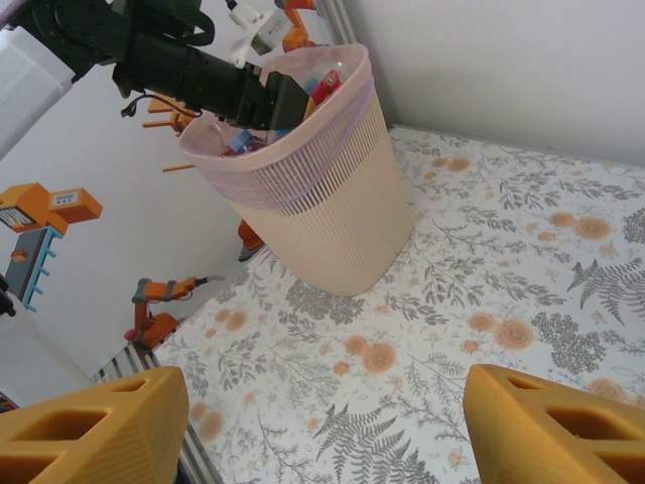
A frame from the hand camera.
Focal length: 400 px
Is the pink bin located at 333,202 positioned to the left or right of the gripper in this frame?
right

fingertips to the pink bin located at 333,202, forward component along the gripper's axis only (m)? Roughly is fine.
0.40m

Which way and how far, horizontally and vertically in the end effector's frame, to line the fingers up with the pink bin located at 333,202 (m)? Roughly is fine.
0.01m to the right, 0.10m down

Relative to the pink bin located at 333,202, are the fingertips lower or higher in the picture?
lower

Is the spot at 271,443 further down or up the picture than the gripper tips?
down

